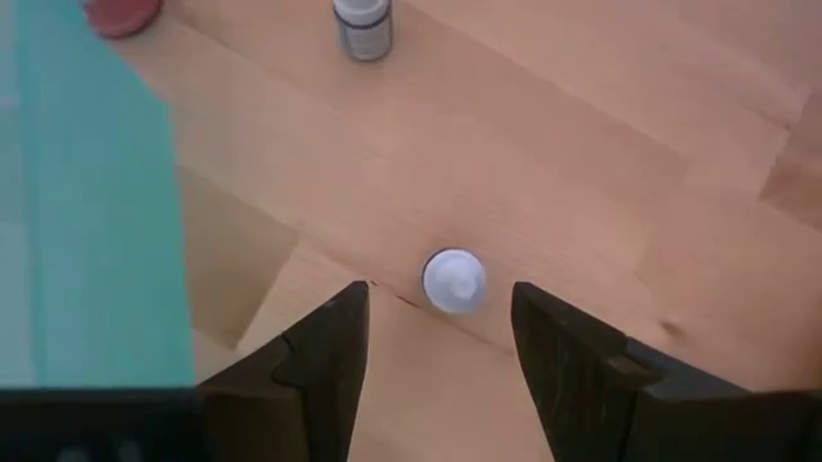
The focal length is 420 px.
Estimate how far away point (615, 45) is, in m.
0.157
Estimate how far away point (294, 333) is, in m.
0.072
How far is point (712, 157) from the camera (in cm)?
15.4
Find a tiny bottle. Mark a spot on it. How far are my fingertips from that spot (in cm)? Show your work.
Where the fingertips would meet: pixel (450, 300), depth ≈ 10.9 cm
Tiny bottle: pixel (364, 36), depth ≈ 13.6 cm
Forward = object depth − fingertip depth = 13.6 − 10.9 = 2.7 cm
Right of the fingertips ≈ -2.6 cm
Down from the fingertips ≈ -8.2 cm
Straight-line distance = √(forward² + right² + down²) = √(2.7² + (-2.6)² + (-8.2)²) = 9.0 cm
